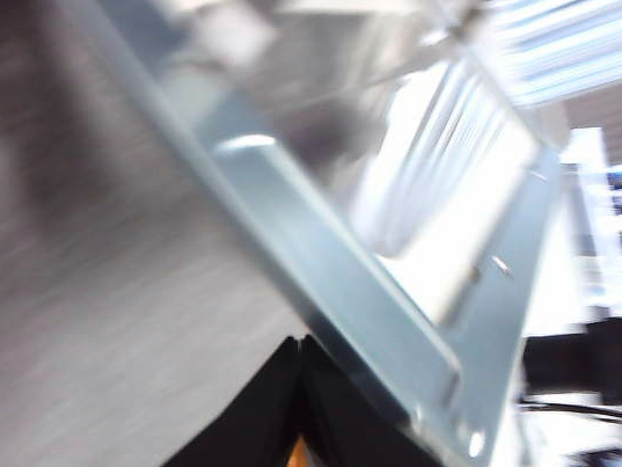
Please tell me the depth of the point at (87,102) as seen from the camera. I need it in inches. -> 7.0in
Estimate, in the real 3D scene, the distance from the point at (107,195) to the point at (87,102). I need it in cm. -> 3.3cm
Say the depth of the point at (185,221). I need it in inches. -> 8.1in
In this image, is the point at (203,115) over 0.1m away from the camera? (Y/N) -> Y
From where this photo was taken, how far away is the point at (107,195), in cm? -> 17.8cm
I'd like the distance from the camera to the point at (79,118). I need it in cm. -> 17.4cm
